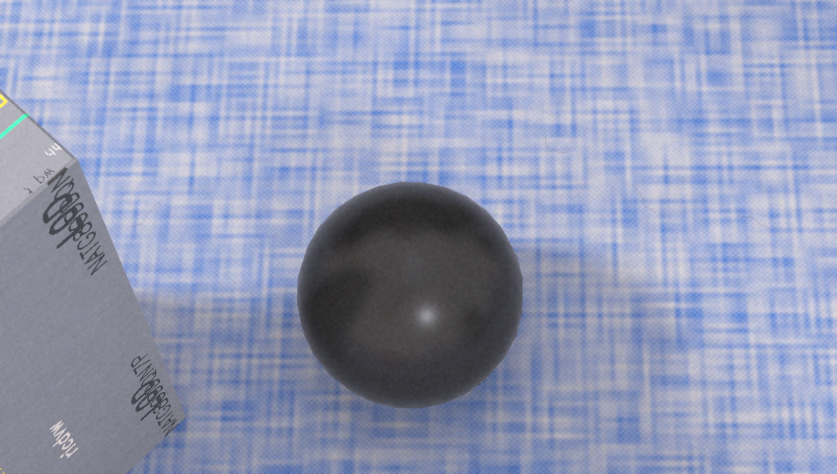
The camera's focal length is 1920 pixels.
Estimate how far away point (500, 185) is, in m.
0.62
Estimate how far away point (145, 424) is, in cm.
56.6
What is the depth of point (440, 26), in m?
0.65
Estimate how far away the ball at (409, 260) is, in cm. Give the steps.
Physical span ≈ 6.5 cm
Edges: (409, 182), (409, 407)
Apparent span = 407 − 182 = 225 px
Distance from the camera = focal length × physical span ÷ apparent span = 1920 × 6.5 ÷ 225 = 55.5 cm
